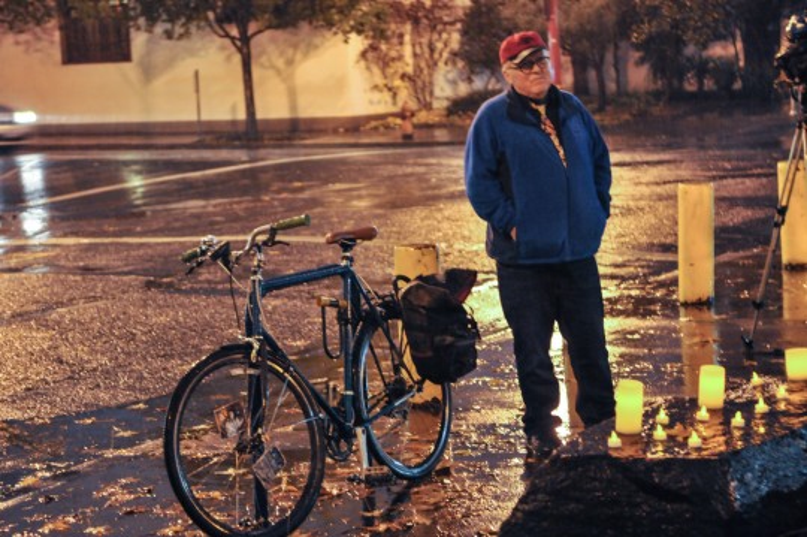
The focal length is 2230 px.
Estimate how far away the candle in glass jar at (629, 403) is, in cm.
845.0
